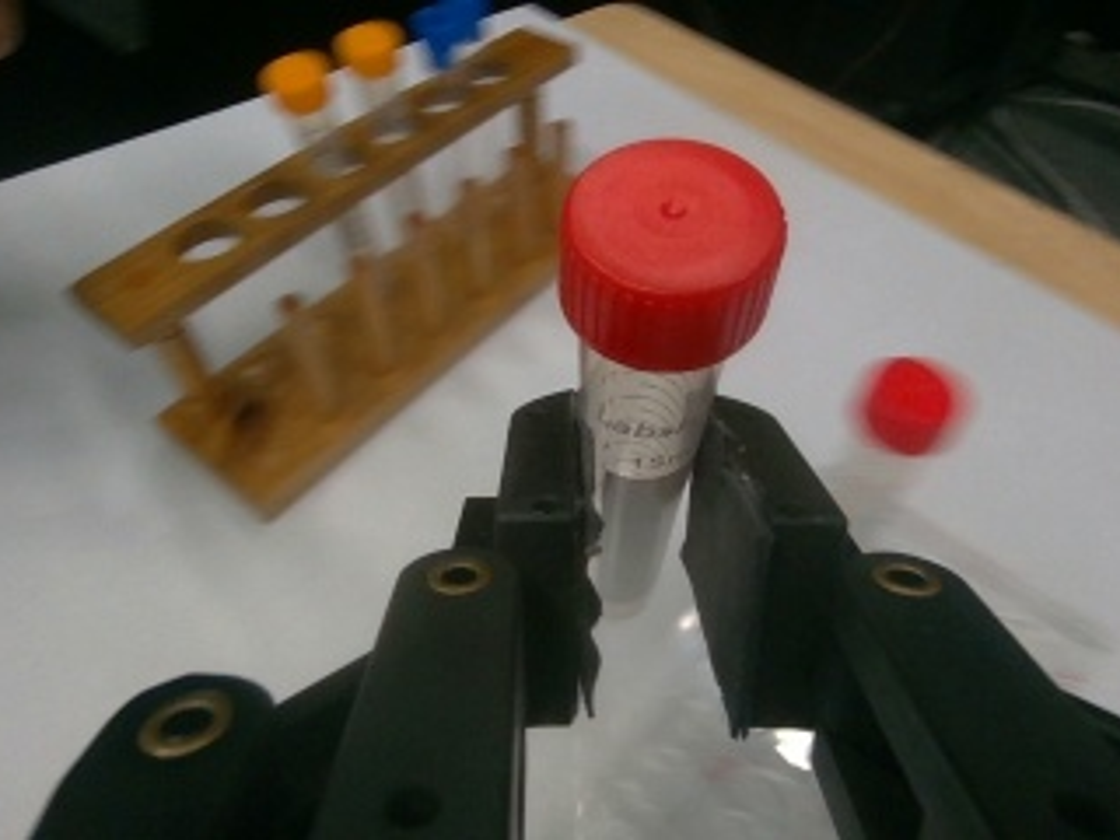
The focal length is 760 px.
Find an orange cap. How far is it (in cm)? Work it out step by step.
Pixel: (292, 78)
Endpoints: (260, 82), (323, 82)
Size in pixels = 323 − 260 = 63 px
True size ≈ 2.1 cm
Distance from the camera = focal length × true size / size in pixels = 760 × 2.1 / 63 = 25.3 cm
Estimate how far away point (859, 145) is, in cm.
48.9
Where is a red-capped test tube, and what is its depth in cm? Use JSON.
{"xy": [673, 218], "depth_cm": 6.2}
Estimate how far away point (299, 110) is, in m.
0.260
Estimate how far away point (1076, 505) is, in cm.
29.1
